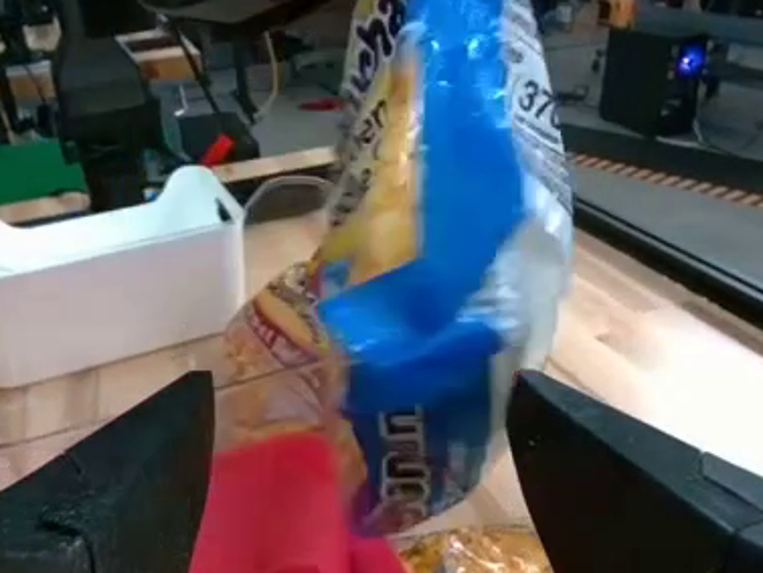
### Along the hand's own axes, what displacement gets it to the hanging packet at [450, 197]?
A. 12 mm right, 33 mm up and 12 mm forward
B. 12 mm right, 33 mm down and 12 mm forward
A. 12 mm right, 33 mm up and 12 mm forward

